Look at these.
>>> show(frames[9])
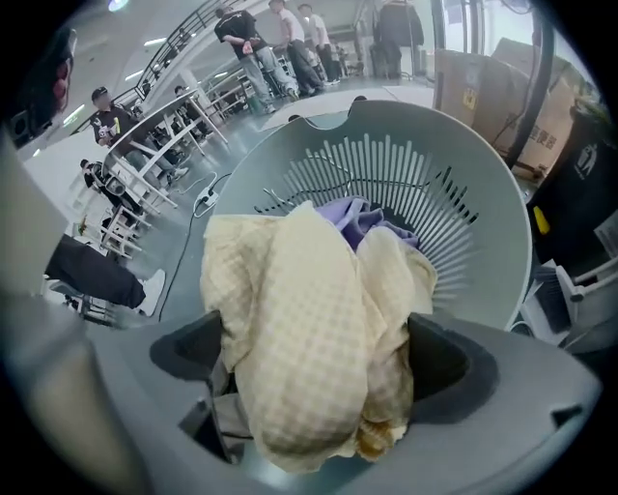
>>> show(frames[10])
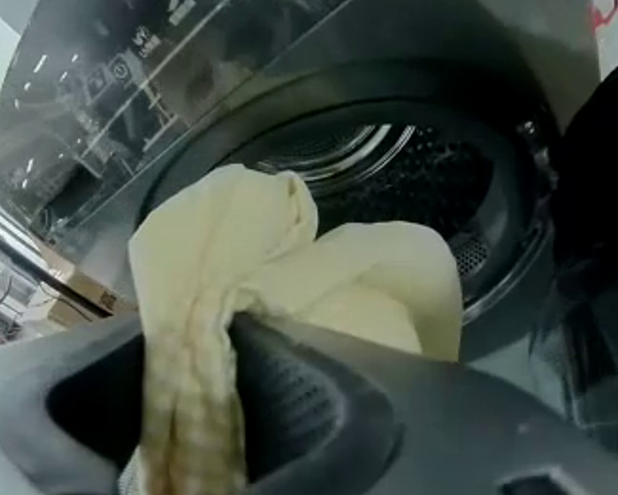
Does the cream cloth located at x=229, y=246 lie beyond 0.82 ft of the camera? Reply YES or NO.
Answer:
NO
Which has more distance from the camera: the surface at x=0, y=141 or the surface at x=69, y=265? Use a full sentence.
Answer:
From the camera's viewpoint, the farther of the surface at x=69, y=265 and the surface at x=0, y=141 is the surface at x=69, y=265.
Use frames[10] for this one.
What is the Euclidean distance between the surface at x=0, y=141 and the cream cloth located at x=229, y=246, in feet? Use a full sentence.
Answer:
The distance separating the surface at x=0, y=141 and the cream cloth located at x=229, y=246 is roughly 1 ft.
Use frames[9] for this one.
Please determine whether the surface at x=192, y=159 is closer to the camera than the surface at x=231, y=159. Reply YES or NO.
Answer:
NO
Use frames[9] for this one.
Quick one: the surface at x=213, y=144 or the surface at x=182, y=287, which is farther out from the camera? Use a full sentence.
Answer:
For the surface at x=182, y=287 versus the surface at x=213, y=144, the deeper object is the surface at x=213, y=144.
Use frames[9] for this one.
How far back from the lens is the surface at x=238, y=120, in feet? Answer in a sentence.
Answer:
The distance between the camera and the surface at x=238, y=120 comes out to 7 ft.
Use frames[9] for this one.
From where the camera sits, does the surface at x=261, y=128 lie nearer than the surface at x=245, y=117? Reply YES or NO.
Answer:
YES
